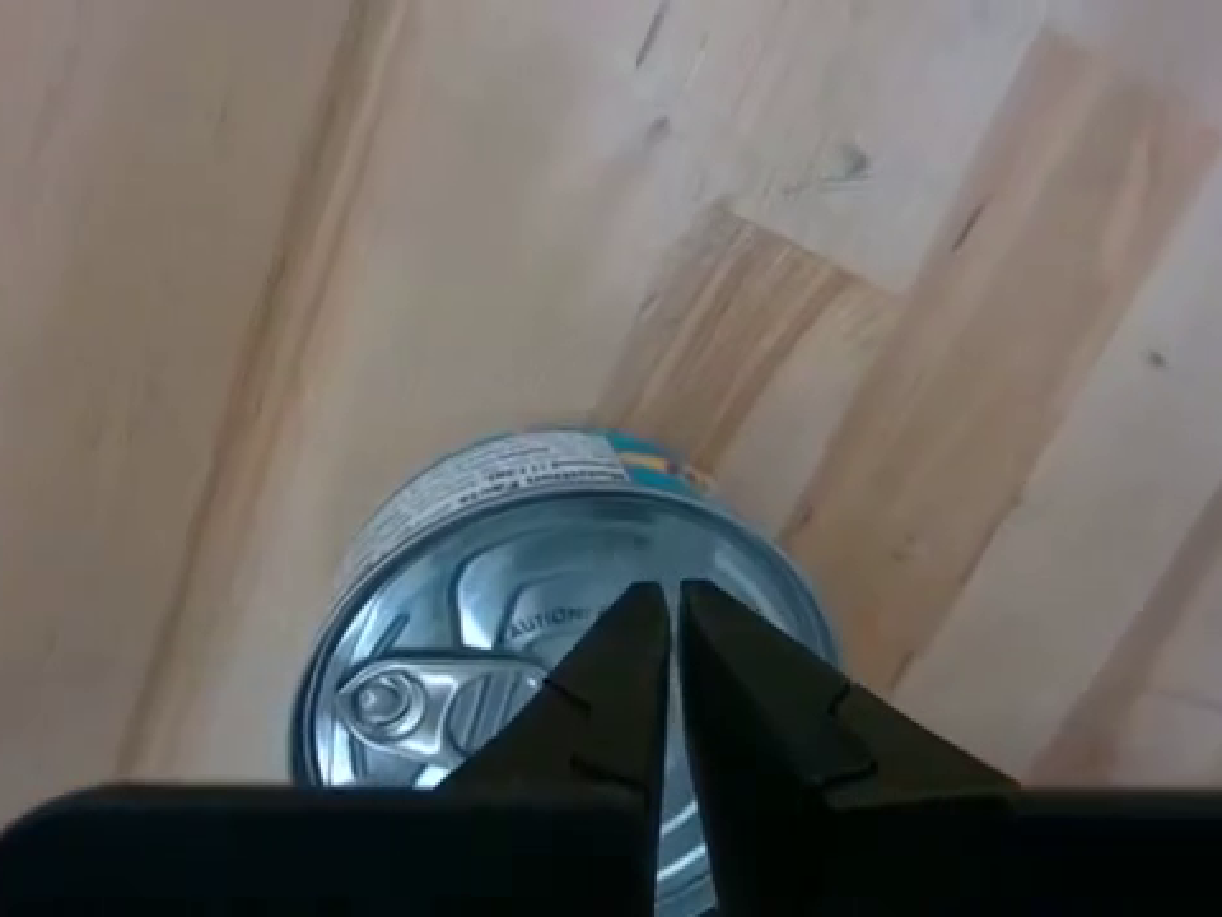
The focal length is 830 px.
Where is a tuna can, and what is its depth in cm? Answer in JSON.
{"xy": [556, 513], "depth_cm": 11.7}
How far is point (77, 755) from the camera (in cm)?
14.8
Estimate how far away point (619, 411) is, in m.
0.143
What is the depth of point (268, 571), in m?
0.142
